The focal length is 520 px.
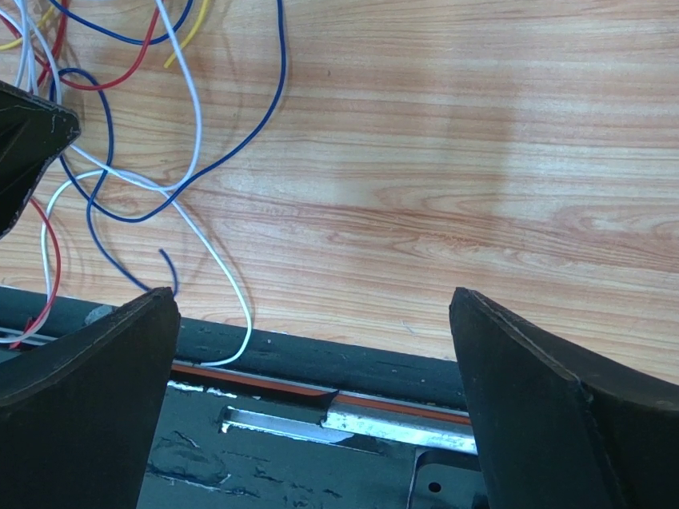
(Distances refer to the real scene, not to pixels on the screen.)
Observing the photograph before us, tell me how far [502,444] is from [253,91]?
0.174 metres

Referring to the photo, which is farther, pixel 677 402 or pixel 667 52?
pixel 667 52

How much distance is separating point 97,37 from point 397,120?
0.464 ft

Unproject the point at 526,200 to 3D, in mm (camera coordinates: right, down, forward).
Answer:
(78, -23, 220)

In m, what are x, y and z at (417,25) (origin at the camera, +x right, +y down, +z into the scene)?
(0.031, -0.092, 0.205)

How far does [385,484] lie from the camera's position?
10.75 inches

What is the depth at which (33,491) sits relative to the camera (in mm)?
74

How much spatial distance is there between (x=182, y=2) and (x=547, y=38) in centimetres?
15.1

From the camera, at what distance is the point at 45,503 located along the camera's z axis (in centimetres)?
7.8

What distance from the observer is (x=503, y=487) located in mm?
109

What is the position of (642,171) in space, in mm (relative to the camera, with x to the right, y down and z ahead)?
(120, -33, 209)

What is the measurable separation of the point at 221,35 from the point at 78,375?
0.174m

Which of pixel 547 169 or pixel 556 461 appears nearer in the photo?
pixel 556 461

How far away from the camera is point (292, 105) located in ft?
0.730

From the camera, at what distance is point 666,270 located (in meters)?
0.220

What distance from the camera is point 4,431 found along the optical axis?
67 mm

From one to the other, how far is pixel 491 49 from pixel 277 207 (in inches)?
4.41

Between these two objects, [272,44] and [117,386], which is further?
[272,44]

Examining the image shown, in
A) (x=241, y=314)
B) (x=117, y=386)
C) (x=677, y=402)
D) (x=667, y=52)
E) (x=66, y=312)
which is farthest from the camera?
(x=66, y=312)

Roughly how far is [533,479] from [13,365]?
9.5 cm

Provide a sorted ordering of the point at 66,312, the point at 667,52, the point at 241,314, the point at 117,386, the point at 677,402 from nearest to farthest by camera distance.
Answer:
the point at 677,402
the point at 117,386
the point at 667,52
the point at 241,314
the point at 66,312

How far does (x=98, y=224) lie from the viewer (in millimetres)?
256

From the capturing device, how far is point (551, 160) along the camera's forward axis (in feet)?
0.700
